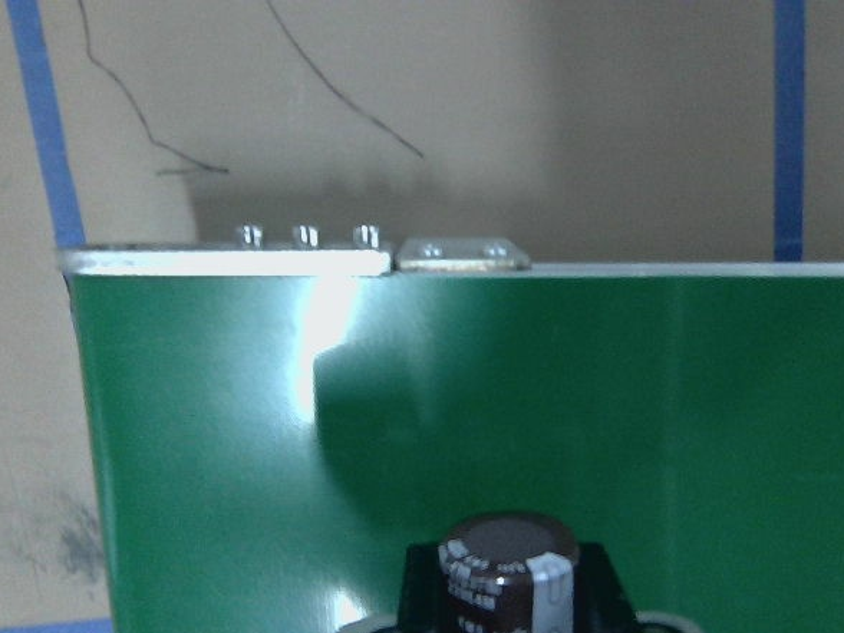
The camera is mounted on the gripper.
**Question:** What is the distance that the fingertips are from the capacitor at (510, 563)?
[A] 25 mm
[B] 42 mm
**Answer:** [A] 25 mm

